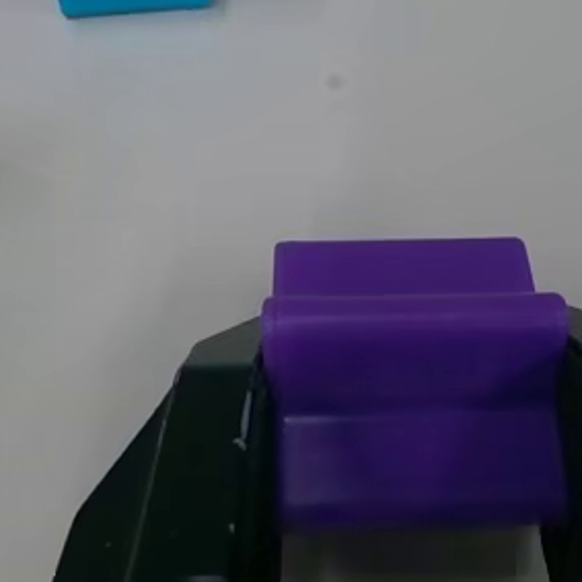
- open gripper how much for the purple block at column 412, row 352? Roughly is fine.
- 28 mm
